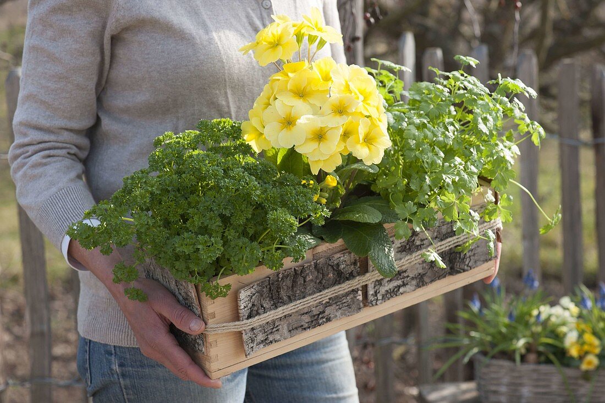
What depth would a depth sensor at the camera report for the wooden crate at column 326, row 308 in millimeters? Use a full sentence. The camera is separated from the wooden crate at column 326, row 308 by 1138 millimetres.
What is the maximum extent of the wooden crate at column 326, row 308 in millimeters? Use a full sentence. The estimated length of the wooden crate at column 326, row 308 is 385 millimetres.
